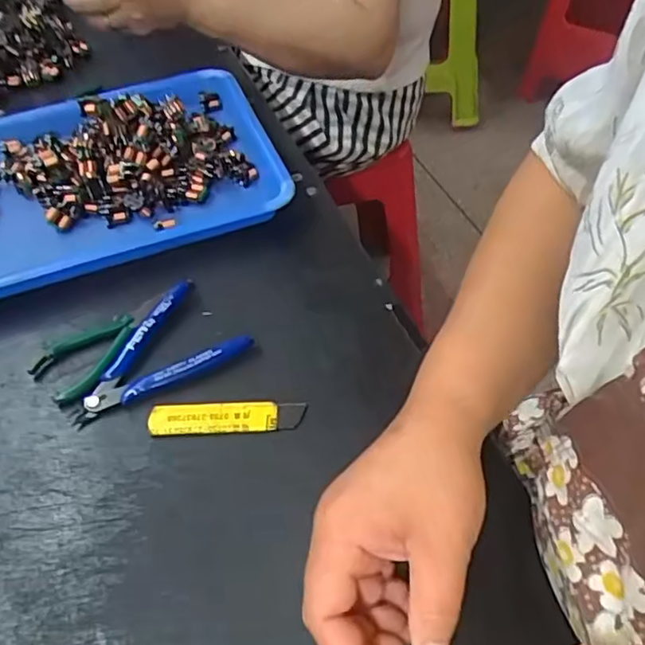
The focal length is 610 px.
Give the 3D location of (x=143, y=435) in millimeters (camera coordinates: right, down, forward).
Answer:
(-112, 70, 384)

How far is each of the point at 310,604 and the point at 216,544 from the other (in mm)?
98

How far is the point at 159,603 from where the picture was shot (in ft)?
1.05

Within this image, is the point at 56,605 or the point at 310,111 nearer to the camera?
the point at 56,605

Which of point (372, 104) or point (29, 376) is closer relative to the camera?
point (29, 376)

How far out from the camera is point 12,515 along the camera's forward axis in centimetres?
35.7

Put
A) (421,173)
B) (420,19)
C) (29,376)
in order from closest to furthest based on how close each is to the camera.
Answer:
1. (29,376)
2. (420,19)
3. (421,173)

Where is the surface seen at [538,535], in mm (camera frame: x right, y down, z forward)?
(112, 110, 319)

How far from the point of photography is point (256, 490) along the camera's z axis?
358 mm

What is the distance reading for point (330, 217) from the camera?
0.51 metres

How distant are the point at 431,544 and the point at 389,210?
31.67 inches

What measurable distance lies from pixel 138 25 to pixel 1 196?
0.658 feet

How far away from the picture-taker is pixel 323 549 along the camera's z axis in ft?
0.86

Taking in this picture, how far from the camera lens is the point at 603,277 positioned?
22.9 cm

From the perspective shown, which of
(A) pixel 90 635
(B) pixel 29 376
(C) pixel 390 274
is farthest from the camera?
(C) pixel 390 274

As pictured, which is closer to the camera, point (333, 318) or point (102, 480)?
point (102, 480)

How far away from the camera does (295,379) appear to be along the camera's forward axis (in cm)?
40.6

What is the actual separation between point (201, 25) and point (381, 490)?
0.54 m

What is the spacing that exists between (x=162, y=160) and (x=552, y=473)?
15.82 inches

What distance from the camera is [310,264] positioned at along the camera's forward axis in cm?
47.1

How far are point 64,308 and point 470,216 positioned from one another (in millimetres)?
1205

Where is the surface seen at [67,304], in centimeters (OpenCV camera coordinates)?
(-19.2, -1.4, 46.3)

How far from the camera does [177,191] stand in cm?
51.3
